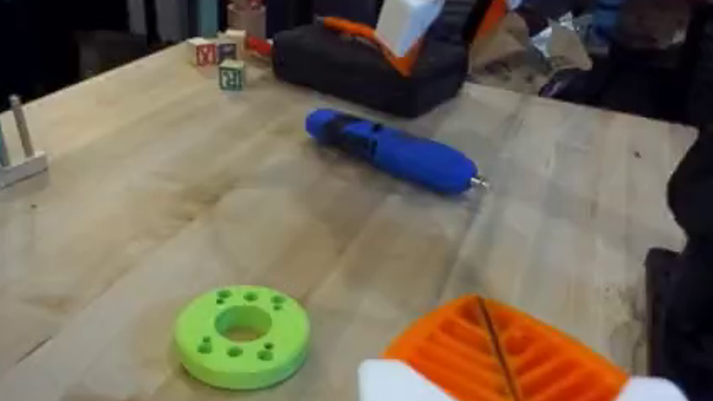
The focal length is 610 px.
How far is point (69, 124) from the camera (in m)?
0.69
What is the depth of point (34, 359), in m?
0.39
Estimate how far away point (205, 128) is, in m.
0.71
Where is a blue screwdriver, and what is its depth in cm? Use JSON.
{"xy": [428, 163], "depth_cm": 60.2}
